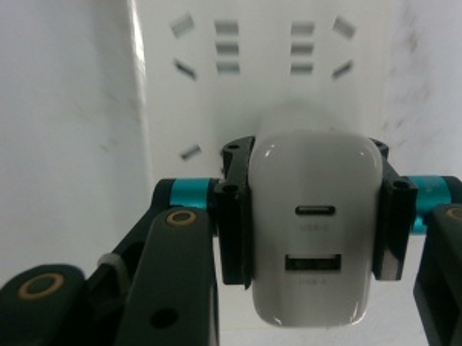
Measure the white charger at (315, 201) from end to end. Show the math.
True size ~ 7.1 cm
Edge pixels: (315, 110), (315, 325)
Size in pixels = 325 - 110 = 215 px
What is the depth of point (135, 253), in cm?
7.5
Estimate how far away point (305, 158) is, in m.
0.082
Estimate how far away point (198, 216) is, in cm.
7.4
